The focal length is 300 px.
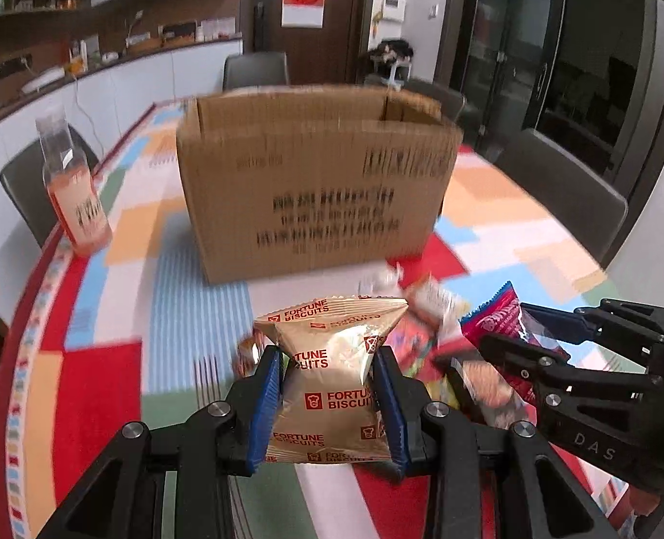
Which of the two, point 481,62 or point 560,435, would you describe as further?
point 481,62

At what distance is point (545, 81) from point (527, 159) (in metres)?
0.969

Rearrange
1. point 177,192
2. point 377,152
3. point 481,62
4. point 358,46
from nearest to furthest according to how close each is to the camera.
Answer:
point 377,152 < point 177,192 < point 481,62 < point 358,46

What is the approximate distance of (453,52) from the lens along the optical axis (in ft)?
4.860

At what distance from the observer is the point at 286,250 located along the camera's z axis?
264 mm

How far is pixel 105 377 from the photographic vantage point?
0.627ft

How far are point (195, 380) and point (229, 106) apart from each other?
275 millimetres

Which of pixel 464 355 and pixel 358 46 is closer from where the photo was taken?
pixel 464 355

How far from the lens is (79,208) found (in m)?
0.252

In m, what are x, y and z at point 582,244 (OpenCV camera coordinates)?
(0.538, -0.059, 0.471)

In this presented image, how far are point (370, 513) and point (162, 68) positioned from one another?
85.17 inches

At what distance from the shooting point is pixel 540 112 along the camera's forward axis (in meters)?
1.088

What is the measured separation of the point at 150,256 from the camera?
0.985 feet

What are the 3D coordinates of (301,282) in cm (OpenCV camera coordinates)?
(-3.0, 1.2, 29.0)

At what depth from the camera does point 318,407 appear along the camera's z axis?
0.096 m

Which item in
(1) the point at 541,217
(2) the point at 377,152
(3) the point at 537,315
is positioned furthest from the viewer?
(1) the point at 541,217

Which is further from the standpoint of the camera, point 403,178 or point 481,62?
point 481,62

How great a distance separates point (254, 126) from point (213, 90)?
1.768 metres

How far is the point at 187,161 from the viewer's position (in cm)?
17.7

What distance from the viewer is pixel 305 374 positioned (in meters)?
0.097

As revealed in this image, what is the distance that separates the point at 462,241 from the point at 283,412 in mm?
337

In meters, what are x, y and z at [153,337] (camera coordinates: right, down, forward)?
(-0.159, 0.060, 0.228)

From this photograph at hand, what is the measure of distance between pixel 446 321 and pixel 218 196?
0.211m
